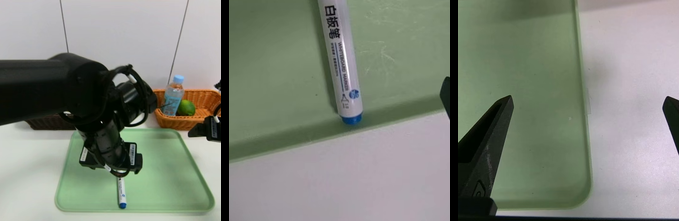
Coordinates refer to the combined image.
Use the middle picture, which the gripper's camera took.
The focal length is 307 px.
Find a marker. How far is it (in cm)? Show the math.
Position in the image: (339, 36)
Endpoints: (322, 26), (349, 22)
Size in pixels = sqrt((349 - 322)**2 + (26 - 22)**2) = 27 px
Physical size ~ 1.5 cm
Depth = focal length * physical size / size in pixels = 307 * 1.5 / 27 = 17.1 cm
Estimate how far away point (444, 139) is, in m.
0.23
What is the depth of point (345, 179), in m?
0.24
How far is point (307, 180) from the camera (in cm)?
23.5
